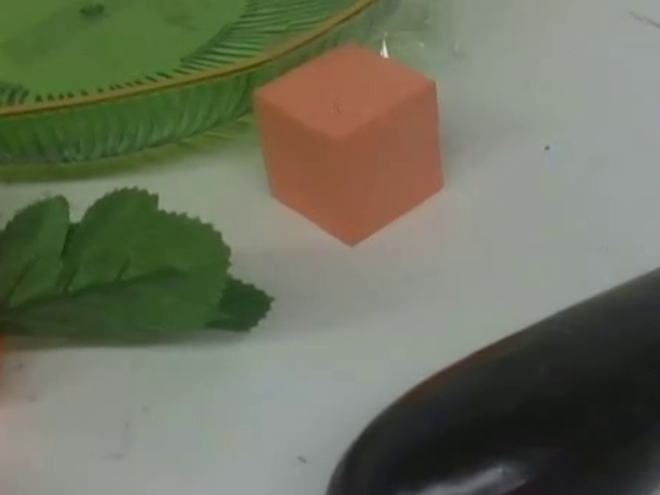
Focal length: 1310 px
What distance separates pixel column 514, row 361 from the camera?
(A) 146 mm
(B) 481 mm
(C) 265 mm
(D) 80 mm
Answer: C
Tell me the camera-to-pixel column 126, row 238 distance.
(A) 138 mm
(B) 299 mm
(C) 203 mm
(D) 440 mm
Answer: B
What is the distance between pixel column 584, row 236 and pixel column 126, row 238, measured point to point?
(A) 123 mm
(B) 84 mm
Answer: A
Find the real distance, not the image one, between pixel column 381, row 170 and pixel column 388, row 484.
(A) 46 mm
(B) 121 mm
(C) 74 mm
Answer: B
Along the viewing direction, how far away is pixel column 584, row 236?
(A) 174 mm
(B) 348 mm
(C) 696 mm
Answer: B
